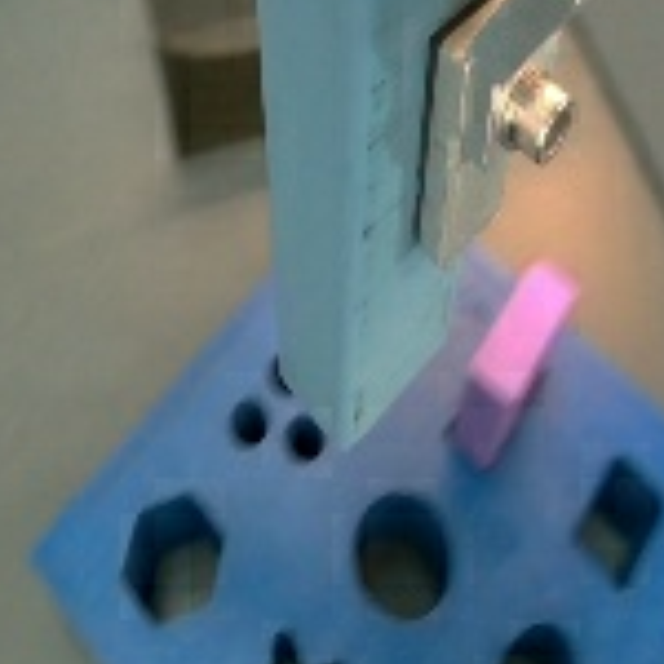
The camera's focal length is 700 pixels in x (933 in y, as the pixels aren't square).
**what is distance between point <37, 33> and point <236, 524>
Options: 19.6 centimeters | 11.7 centimeters | 32.8 centimeters | 54.9 centimeters**
32.8 centimeters

**Give me the range from the camera to point <6, 520>.
Options: 68.6 centimeters | 18.1 centimeters | 133.6 centimeters | 35.2 centimeters**
35.2 centimeters

**How far is point <179, 528> from where the picture was taken?
Options: 61.6 centimeters | 32.7 centimeters**
32.7 centimeters

**What's the range from the camera to point <281, 542>?
Options: 29.9 centimeters | 61.8 centimeters**
29.9 centimeters

**Compute the depth of point <28, 639> in camera coordinates.
Options: 33.0 centimeters | 19.4 centimeters | 11.4 centimeters | 6.7 centimeters**
33.0 centimeters

